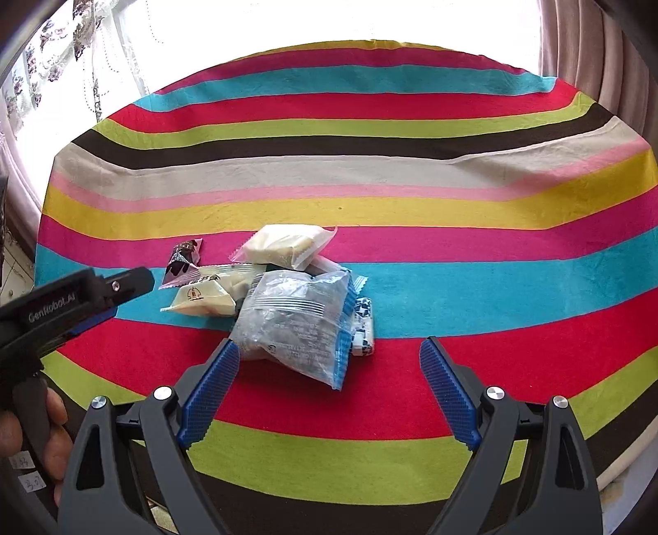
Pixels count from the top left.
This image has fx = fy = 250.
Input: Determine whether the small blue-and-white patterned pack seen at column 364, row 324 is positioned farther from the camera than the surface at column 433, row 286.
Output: no
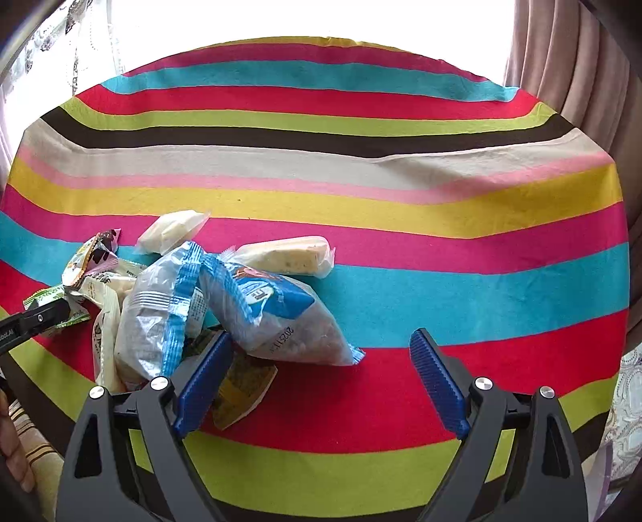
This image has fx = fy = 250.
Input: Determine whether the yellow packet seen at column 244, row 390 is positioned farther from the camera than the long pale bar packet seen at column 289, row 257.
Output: no
